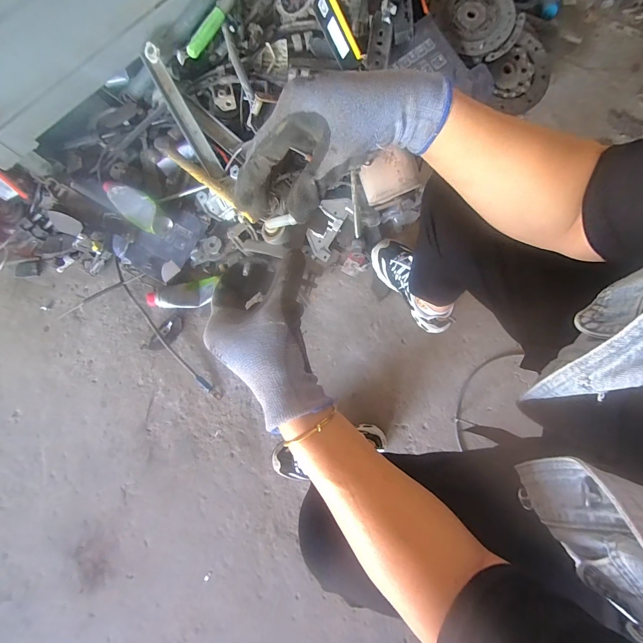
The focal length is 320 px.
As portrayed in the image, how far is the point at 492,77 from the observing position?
2.579 ft

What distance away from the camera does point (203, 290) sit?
32.43 inches

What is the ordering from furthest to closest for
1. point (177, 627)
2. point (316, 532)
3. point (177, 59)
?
1. point (177, 59)
2. point (177, 627)
3. point (316, 532)

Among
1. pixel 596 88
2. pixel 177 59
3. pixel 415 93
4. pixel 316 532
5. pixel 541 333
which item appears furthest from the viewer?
pixel 596 88

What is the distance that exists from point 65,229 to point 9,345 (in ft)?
1.075

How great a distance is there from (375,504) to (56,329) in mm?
952

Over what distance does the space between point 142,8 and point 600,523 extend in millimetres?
1139

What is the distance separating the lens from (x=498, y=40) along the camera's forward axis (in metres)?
0.792

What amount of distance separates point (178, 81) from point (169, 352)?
0.695 meters

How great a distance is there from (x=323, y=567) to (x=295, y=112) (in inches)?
15.76

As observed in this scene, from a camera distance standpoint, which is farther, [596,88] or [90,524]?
[596,88]

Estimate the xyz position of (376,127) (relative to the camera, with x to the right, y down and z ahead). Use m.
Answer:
(0.040, -0.142, 0.236)

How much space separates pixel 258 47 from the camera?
782mm

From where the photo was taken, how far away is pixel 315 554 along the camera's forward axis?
0.325 m

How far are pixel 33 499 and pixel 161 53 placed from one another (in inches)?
43.87

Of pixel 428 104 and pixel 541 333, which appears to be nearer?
pixel 428 104

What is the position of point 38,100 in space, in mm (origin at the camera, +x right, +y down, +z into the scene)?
(-633, -495, 722)

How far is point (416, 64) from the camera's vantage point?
0.747m

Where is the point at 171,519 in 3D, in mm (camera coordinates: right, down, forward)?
(-357, 470, 766)

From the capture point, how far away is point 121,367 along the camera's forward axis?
821 millimetres

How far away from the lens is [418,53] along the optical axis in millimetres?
740

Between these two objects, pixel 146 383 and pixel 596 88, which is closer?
pixel 146 383

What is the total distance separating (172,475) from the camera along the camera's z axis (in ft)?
2.561
